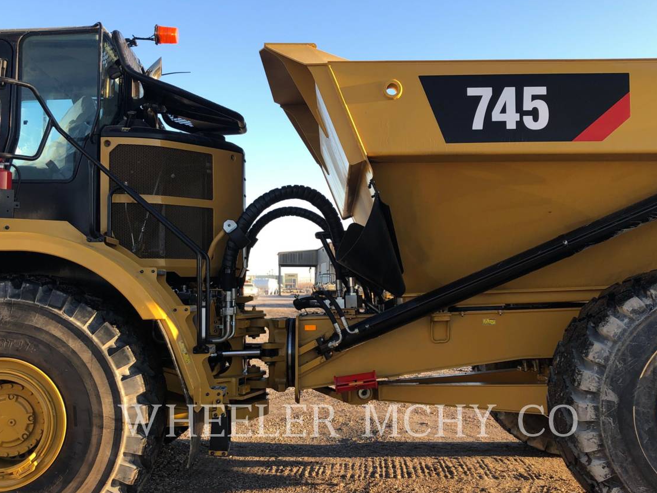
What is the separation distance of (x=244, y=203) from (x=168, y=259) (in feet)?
2.66

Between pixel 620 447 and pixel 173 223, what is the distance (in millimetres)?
2917

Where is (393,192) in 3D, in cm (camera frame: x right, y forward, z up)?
(39, 323, 33)

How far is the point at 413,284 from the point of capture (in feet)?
11.1

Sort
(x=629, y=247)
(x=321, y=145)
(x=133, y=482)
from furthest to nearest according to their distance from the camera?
(x=321, y=145) > (x=629, y=247) > (x=133, y=482)

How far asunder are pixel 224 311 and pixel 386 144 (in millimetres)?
1408

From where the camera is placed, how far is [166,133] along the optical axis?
354cm

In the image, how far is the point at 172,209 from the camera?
3.54 m

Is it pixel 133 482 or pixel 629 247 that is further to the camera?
pixel 629 247

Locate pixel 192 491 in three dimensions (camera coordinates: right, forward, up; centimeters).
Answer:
(-95, 371, -171)

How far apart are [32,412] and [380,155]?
7.76ft

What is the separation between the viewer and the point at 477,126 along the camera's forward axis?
3.09 m

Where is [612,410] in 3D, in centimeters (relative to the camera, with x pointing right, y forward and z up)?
(150, 282, -87)

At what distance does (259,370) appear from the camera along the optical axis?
141 inches

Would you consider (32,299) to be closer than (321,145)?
Yes

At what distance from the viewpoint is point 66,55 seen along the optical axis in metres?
3.40

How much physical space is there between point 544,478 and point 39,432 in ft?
11.0

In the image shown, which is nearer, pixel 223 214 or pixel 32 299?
pixel 32 299

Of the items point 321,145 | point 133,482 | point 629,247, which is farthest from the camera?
point 321,145

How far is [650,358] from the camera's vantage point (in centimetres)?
284

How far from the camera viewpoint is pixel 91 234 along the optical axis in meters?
3.22

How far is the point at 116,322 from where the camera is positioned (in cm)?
299

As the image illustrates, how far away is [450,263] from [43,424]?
2488 mm
